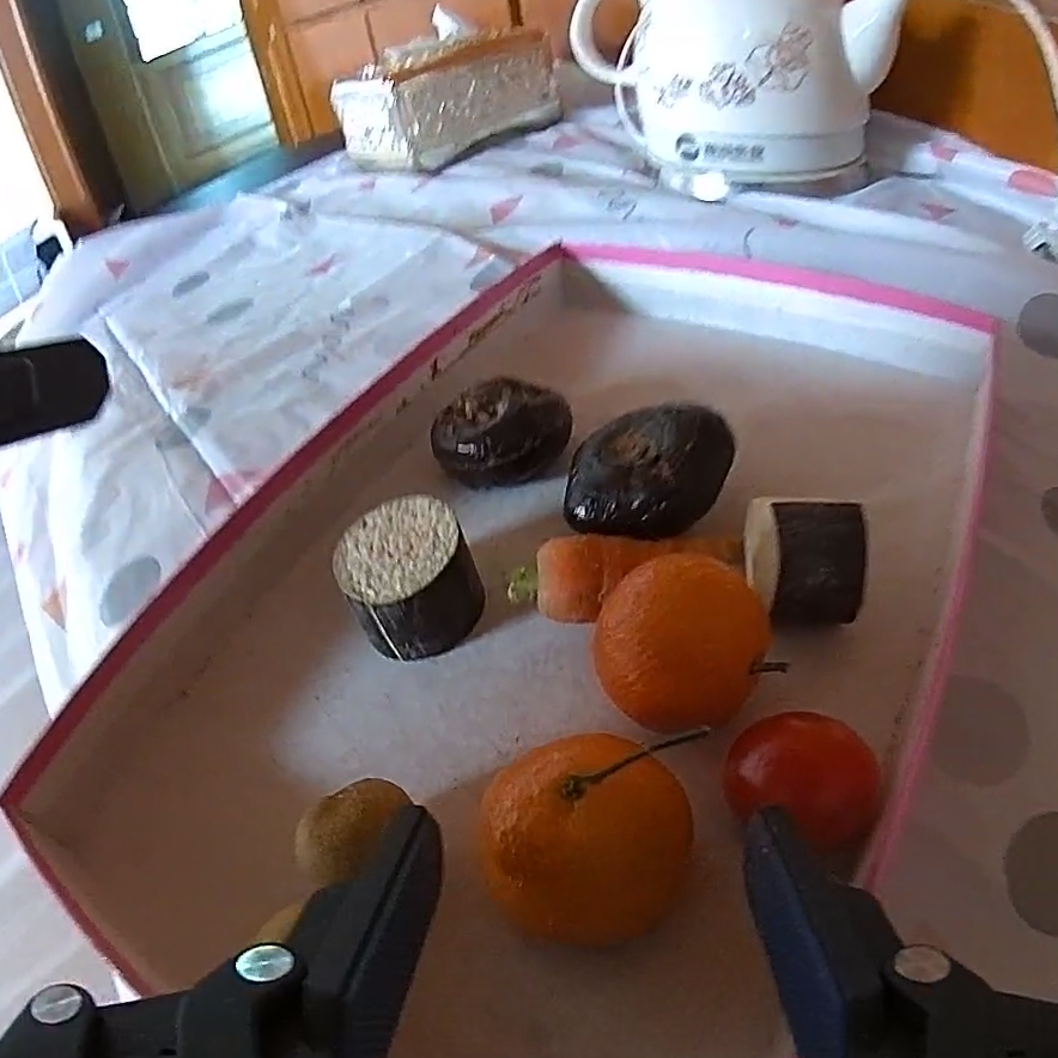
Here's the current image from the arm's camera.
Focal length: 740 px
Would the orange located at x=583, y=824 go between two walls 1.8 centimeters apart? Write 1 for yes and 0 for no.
0
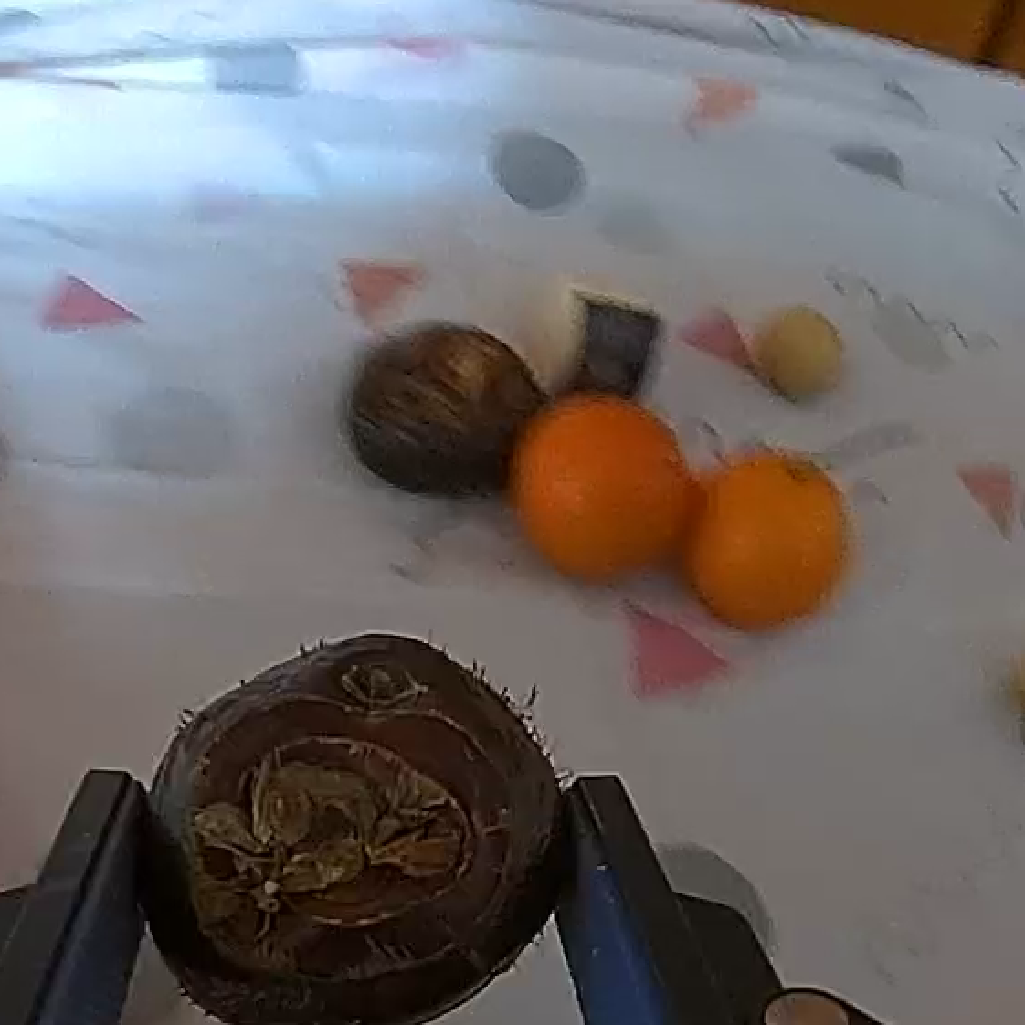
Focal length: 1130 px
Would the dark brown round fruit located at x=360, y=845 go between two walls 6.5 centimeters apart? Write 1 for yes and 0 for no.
1
